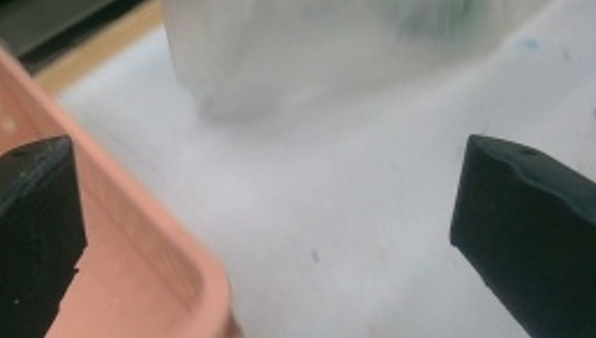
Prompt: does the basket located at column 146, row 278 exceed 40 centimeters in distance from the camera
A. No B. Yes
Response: A. No

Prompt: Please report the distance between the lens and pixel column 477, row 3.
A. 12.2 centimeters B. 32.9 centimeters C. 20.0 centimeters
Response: B. 32.9 centimeters

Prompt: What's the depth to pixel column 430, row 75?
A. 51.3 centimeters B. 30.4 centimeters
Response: B. 30.4 centimeters

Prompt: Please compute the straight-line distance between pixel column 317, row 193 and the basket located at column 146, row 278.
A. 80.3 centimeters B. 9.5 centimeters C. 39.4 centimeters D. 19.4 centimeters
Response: B. 9.5 centimeters

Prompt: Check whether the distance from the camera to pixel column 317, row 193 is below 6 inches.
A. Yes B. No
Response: B. No

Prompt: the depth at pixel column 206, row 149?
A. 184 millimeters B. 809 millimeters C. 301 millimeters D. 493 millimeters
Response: C. 301 millimeters

